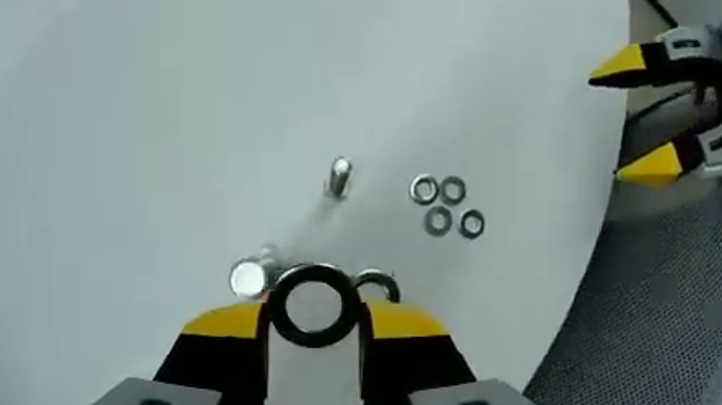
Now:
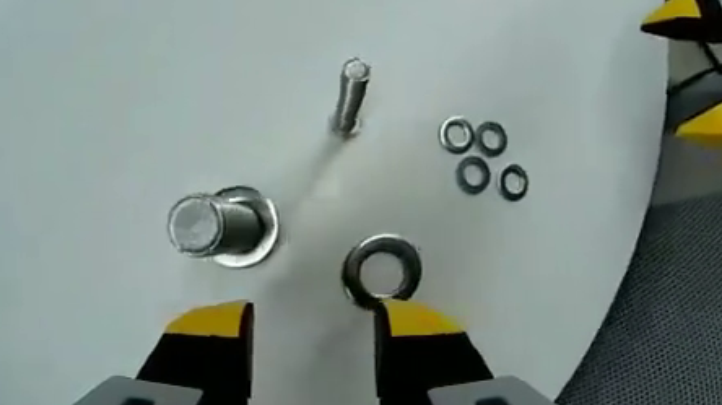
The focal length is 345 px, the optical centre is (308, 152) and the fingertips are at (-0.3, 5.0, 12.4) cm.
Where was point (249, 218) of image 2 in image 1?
[271, 266]
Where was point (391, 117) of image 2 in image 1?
[372, 179]
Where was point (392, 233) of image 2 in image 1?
[376, 269]
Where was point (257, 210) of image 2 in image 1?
[276, 259]
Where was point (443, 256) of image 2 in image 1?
[415, 287]
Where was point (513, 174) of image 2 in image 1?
[471, 217]
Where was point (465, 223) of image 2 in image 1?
[433, 260]
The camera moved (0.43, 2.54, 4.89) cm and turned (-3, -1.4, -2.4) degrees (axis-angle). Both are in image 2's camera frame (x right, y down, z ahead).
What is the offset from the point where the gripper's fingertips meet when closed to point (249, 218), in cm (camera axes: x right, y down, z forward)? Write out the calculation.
Match in image 1: (271, 266)
Lens distortion: too large to triangulate
Depth by eye ≈ 13.6 cm
Right of the camera = (x - centre x) · depth / focal length = (249 - 308) · 13.6 / 345 = -2.3 cm
Down from the camera = (y - centre y) · depth / focal length = (218 - 152) · 13.6 / 345 = 2.6 cm
From the fingertips = (right, down, depth) - fingertips = (-2.3, 2.6, 13.6) - (-0.3, 5.0, 12.4) = (-2.0, -2.4, 1.2) cm
Would the fingertips close on that exact spot? no
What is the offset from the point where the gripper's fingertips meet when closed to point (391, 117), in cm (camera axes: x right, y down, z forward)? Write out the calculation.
Match in image 1: (372, 179)
Lens distortion: small
Corrected for the turn = (372, 179) rotated by (3, 1.4, 2.4) degrees = (380, 164)
Parallax in y = 164 - 117 = 47 px
Pixels from centre = 164 - 152 = 12 px
Depth = (focal length · move down - pixels from centre · move ahead) / parallax = (345 · 2.54 - 12 · 4.89) / 47 = (876.3 - 58.68) / 47 = 817.62 / 47 = 17.4 cm
Right of the camera = (x - centre x) · depth / focal length = (391 - 308) · 17.4 / 345 = 4.2 cm
Down from the camera = (y - centre y) · depth / focal length = (117 - 152) · 17.4 / 345 = -1.8 cm
From the fingertips = (right, down, depth) - fingertips = (4.2, -1.8, 17.4) - (-0.3, 5.0, 12.4) = (4.5, -6.8, 5.0) cm
Would the fingertips close on that exact spot? no
